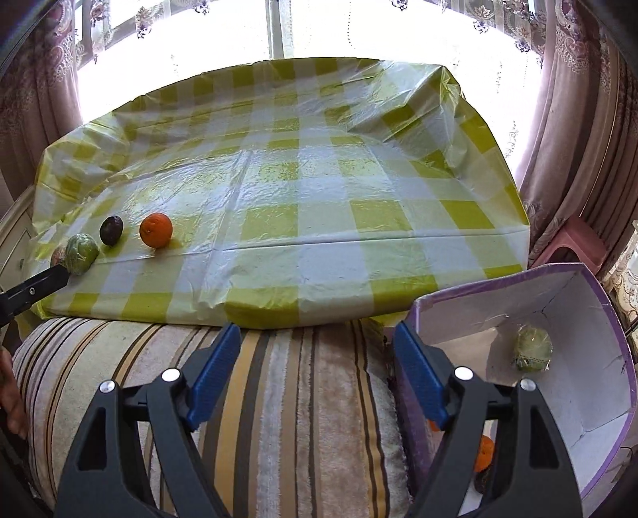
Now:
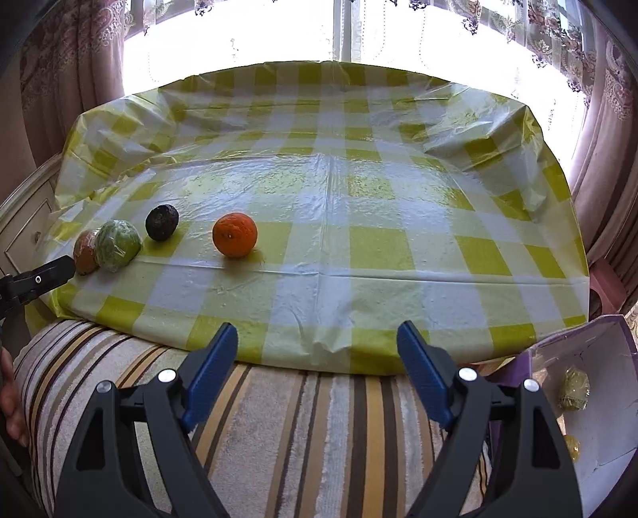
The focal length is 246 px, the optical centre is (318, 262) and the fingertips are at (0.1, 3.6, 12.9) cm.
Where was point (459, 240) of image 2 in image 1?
[354, 204]
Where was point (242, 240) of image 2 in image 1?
[157, 233]
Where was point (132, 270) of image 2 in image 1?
[92, 271]
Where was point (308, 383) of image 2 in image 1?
[197, 335]
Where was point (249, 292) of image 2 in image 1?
[164, 271]
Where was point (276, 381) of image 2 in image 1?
[174, 334]
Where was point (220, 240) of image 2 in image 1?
[144, 236]
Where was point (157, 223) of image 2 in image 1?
[107, 231]
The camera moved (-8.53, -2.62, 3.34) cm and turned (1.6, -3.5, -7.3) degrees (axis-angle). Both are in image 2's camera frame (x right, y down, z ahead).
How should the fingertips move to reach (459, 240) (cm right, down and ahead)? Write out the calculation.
Same point in image 1: (354, 204)
Lens distortion: too large to triangulate
Depth ≈ 22.8 cm
Right of the camera ≈ 14.9 cm
Down from the camera ≈ -2.3 cm
Offset = (right, down, depth) - fingertips = (14.9, -2.3, 22.8) - (0.1, 3.6, 12.9) = (14.8, -5.9, 9.9) cm
Is that point where the fingertips would close? no
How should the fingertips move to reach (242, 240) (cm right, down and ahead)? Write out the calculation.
Same point in image 1: (157, 233)
Lens distortion: too large to triangulate
Depth ≈ 19.1 cm
Right of the camera ≈ -6.1 cm
Down from the camera ≈ -1.8 cm
Offset = (right, down, depth) - fingertips = (-6.1, -1.8, 19.1) - (0.1, 3.6, 12.9) = (-6.2, -5.4, 6.2) cm
Is that point where the fingertips would close? no
